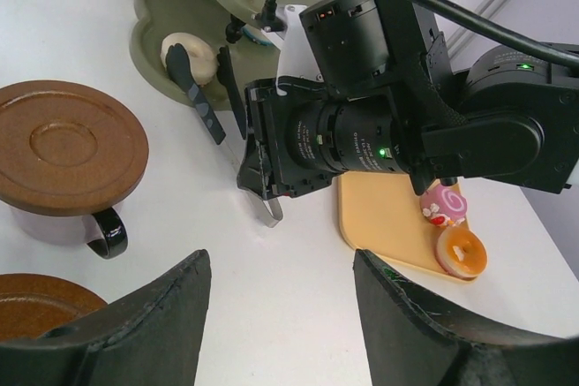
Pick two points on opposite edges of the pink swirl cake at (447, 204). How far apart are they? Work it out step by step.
True size ≈ 6.5 cm
Edge pixels: (420, 204), (467, 204)
Size in the image = 467 - 420 = 47 px
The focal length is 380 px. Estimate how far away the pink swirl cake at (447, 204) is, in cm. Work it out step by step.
Depth = focal length * true size / size in the image = 380 * 6.5 / 47 = 52.6 cm
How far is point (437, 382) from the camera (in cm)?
6.9
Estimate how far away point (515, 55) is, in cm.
20.9
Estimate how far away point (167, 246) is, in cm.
35.6
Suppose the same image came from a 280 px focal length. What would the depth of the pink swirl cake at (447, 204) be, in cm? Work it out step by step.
Depth = focal length * true size / size in the image = 280 * 6.5 / 47 = 38.7 cm
